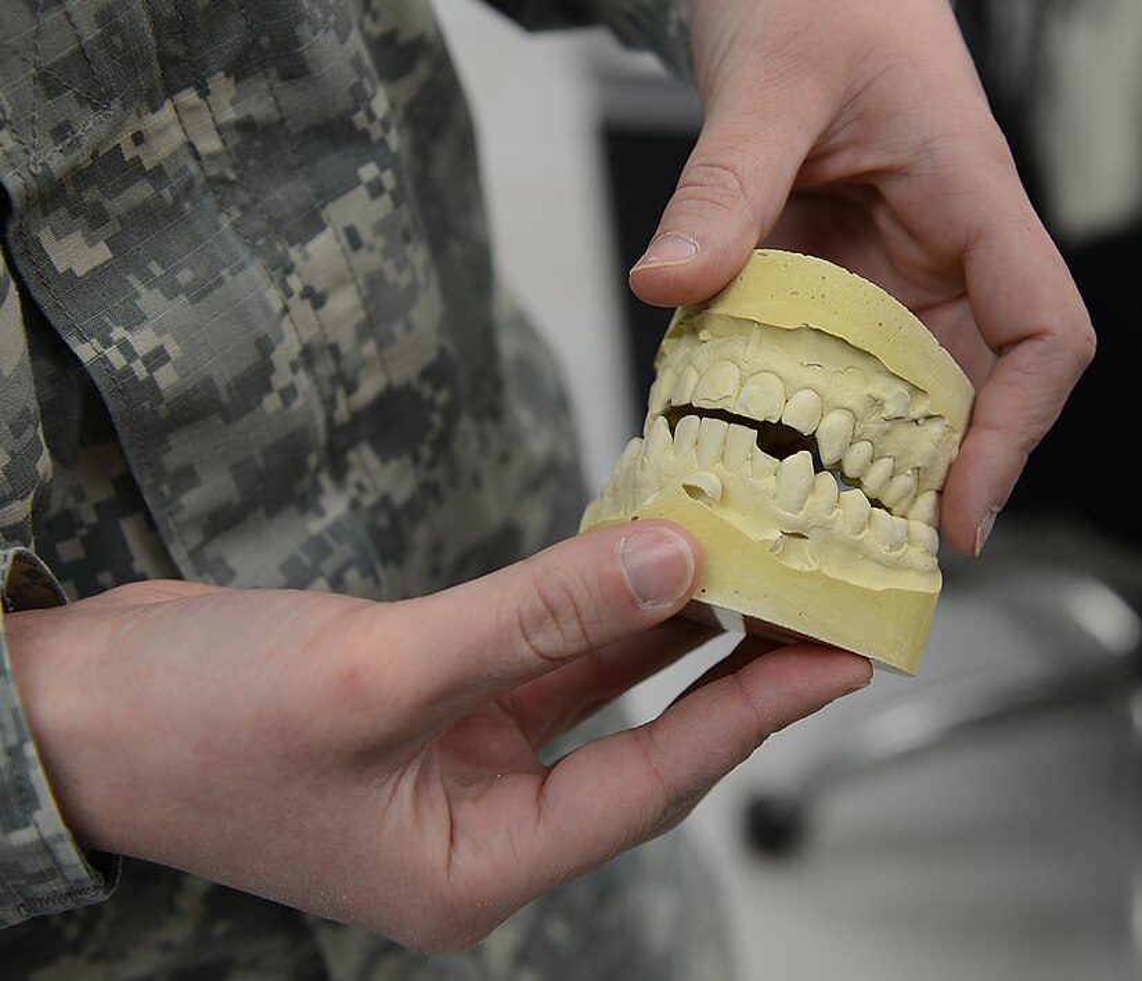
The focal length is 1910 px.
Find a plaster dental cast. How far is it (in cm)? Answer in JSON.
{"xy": [803, 454], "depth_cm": 35.1}
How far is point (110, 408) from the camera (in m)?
0.332
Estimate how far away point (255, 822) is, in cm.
31.9
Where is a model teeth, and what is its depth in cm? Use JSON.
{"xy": [793, 443], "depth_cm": 38.1}
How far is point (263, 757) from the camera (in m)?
0.311
